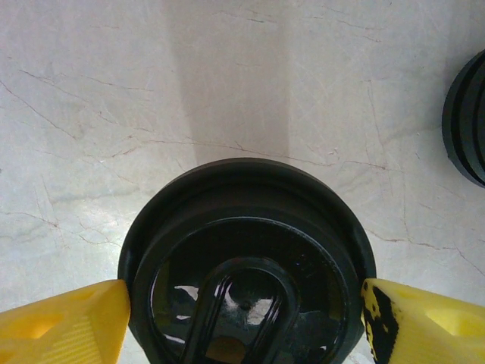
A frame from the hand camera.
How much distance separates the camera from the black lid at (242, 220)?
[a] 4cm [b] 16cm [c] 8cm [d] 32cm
[c] 8cm
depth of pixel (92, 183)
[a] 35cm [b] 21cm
[b] 21cm
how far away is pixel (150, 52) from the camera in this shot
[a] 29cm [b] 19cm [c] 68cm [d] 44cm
[b] 19cm
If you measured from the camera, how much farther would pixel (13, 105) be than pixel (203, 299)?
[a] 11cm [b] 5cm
[a] 11cm
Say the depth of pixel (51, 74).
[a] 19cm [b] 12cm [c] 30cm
[a] 19cm
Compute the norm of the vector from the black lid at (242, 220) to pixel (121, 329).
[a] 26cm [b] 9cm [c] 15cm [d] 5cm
[d] 5cm
